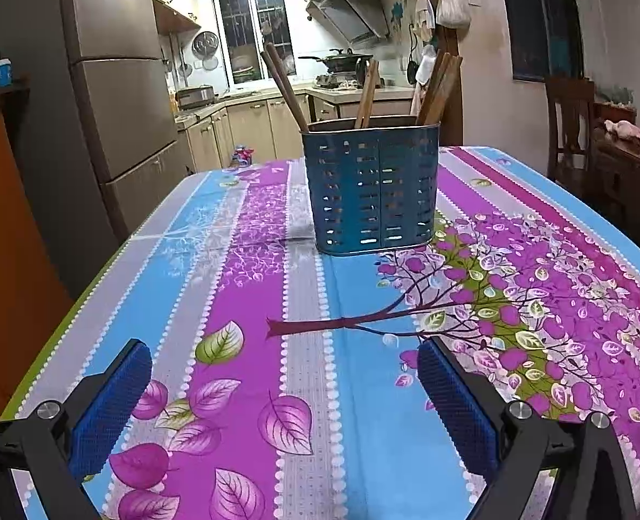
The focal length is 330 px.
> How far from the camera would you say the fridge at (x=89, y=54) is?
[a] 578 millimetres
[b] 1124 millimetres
a
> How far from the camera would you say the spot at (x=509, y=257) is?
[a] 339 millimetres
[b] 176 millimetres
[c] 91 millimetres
a
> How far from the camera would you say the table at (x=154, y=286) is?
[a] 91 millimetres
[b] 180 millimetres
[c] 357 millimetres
c
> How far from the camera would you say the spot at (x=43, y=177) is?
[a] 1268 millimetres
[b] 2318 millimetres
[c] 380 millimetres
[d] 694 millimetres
d
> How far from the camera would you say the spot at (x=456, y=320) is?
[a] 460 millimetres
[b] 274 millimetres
b
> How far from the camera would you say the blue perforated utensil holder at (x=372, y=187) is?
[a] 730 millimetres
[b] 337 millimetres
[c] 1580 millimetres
b
